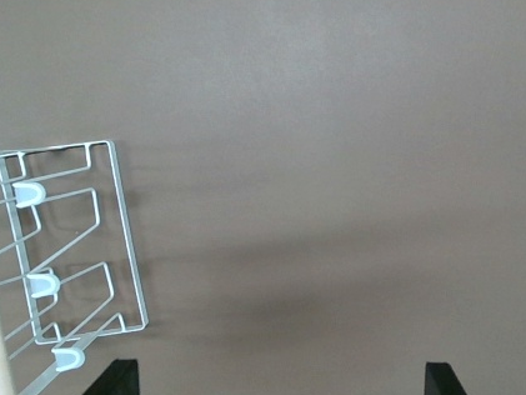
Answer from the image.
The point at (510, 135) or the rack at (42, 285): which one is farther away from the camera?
the point at (510, 135)

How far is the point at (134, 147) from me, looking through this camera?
56.9 centimetres

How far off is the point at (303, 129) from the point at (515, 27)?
26.3 centimetres

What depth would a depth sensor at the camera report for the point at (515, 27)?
50.8 centimetres

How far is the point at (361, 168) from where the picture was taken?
54.9 centimetres

